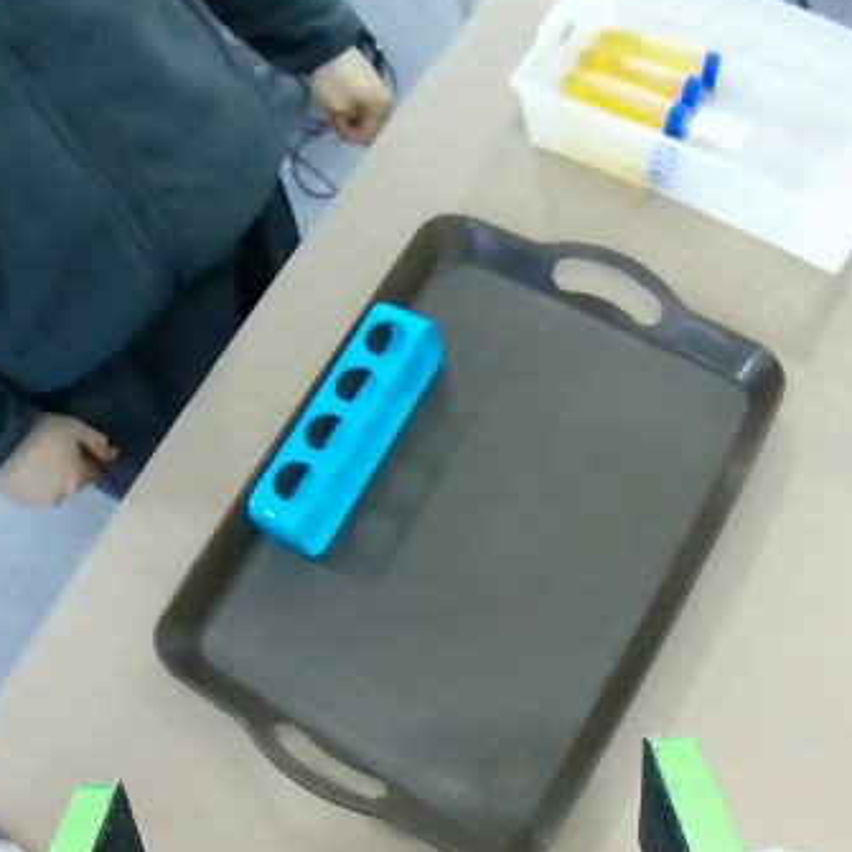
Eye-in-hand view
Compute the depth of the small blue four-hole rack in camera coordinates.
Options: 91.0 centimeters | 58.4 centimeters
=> 58.4 centimeters
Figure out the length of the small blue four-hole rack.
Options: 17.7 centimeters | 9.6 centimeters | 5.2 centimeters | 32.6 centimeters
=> 17.7 centimeters
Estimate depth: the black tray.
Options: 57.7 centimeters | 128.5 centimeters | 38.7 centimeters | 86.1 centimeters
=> 57.7 centimeters
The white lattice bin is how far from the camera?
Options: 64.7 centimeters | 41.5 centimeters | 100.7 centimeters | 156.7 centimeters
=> 64.7 centimeters
